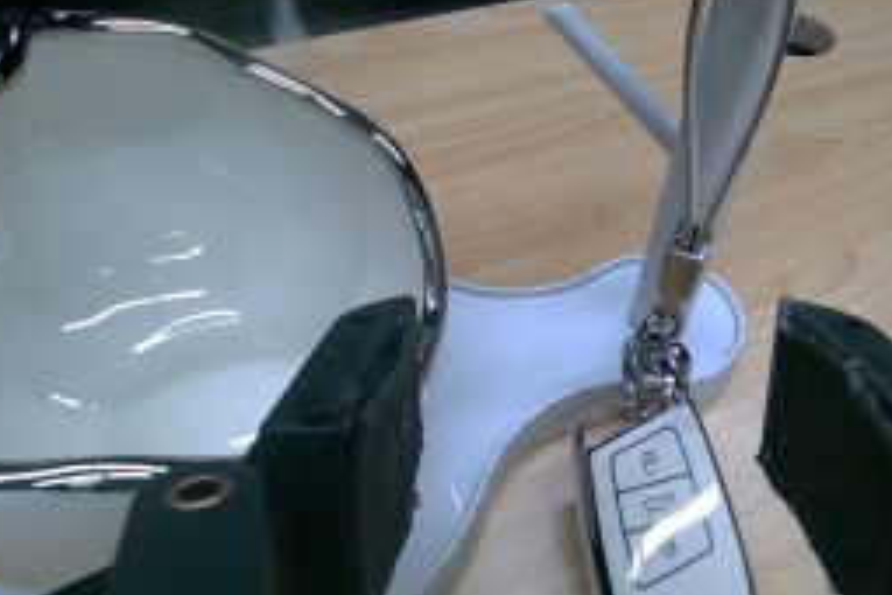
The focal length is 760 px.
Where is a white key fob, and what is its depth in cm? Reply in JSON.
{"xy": [666, 565], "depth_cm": 19.2}
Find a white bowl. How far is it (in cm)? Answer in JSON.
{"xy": [96, 211], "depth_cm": 20.1}
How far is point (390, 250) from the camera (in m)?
0.202
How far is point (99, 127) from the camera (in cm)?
19.1
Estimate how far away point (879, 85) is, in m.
0.379
